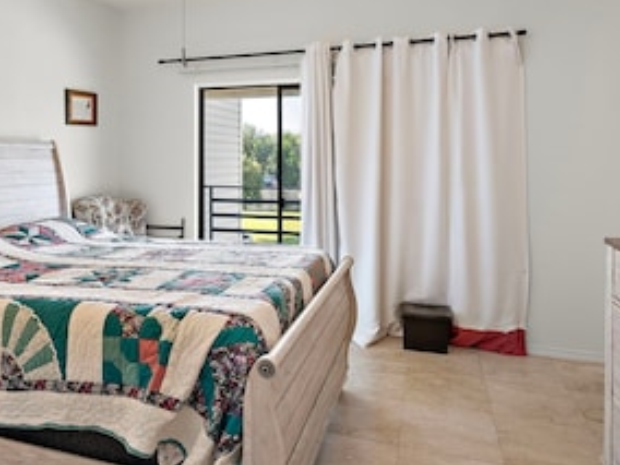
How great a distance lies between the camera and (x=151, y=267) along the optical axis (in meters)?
2.36

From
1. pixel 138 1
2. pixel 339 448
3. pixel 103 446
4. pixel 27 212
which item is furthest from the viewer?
pixel 138 1

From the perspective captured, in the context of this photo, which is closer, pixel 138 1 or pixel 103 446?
pixel 103 446

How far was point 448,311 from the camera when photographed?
3601mm

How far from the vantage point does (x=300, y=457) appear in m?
1.93

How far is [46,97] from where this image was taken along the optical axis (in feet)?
10.9

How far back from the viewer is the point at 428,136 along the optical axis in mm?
3467

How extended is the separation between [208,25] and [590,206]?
10.4 ft

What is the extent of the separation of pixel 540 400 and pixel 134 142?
139 inches

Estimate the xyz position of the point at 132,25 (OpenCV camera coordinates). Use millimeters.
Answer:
(-1616, -1886, 3974)

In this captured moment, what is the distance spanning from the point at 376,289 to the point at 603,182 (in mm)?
1692

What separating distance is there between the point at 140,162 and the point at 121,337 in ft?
9.23

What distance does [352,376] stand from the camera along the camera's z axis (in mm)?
3222

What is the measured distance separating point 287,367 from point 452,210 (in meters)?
2.20

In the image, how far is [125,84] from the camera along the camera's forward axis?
13.5 ft

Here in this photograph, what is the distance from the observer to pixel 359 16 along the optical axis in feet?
11.4

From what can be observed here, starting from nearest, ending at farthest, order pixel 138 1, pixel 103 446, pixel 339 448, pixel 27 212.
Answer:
pixel 103 446, pixel 339 448, pixel 27 212, pixel 138 1

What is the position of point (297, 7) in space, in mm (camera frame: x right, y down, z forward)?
(-110, -1825, 3580)

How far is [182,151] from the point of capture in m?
4.11

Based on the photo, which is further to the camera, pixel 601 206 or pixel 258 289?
pixel 601 206

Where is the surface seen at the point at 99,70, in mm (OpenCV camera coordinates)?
(-1797, -1391, 3799)

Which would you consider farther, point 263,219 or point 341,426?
point 263,219

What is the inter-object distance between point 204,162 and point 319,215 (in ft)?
3.94
